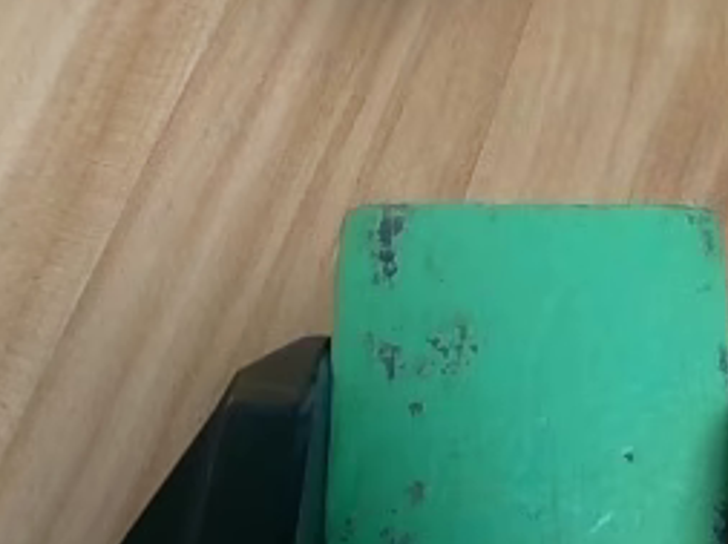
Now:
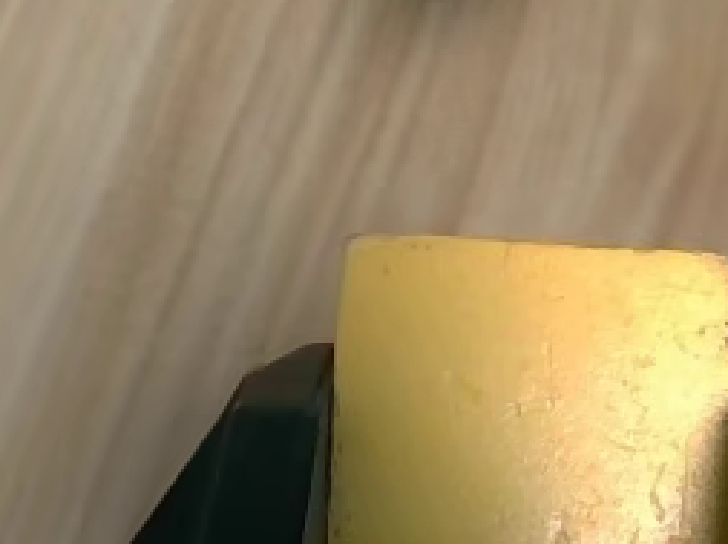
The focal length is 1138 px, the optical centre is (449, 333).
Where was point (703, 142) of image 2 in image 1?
out of view
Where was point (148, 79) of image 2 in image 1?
[80, 43]
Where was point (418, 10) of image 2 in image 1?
out of view
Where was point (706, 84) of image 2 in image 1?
out of view
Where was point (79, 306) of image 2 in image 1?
out of view
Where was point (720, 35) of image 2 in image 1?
out of view
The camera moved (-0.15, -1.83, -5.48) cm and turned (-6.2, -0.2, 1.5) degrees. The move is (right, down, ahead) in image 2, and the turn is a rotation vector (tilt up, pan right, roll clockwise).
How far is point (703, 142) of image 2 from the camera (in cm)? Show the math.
Same point in image 1: out of view, so can't triangulate
Depth ≈ 27.1 cm
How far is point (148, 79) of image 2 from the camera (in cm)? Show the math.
Same point in image 1: (80, 43)
Lens distortion: small
Corrected for the turn = (80, 43) rotated by (6.2, 0.2, -1.5) degrees = (63, -82)
Shift in y = -82 − 79 = -161 px
Pixels from centre = -82 − 333 = -415 px
Depth = (focal length × move down − pixels from centre × move ahead) / shift = (1138 × (-1.83) − (-415) × (-5.48)) / (-161) = (-2082.54 − 2274.2) / (-161) = -4356.74 / (-161) = 27.1 cm
